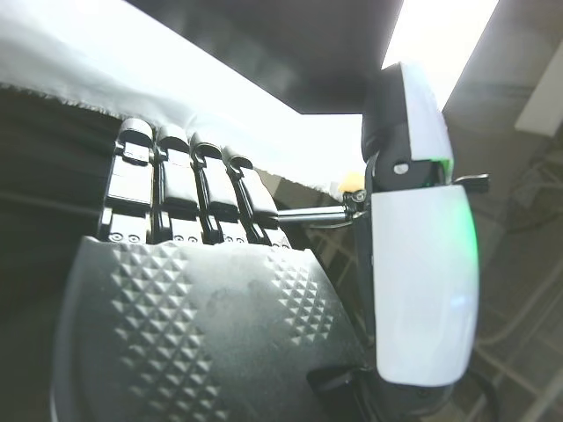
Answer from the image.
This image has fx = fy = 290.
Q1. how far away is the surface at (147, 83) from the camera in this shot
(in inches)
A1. 15.0 in

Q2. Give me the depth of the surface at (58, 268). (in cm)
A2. 47.4 cm

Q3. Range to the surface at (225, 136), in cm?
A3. 46.9 cm

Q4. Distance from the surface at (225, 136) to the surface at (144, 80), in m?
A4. 0.134 m

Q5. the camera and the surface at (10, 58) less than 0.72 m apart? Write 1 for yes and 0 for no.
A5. 1

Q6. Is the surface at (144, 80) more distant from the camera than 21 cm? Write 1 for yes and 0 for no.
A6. 1

